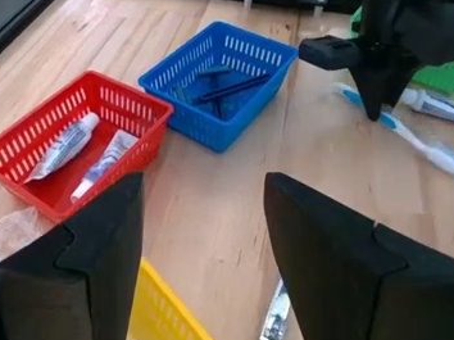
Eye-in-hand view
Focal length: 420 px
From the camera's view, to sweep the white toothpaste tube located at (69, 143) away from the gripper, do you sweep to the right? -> no
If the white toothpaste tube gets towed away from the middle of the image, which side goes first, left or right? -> left
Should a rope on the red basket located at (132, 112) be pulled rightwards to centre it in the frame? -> yes
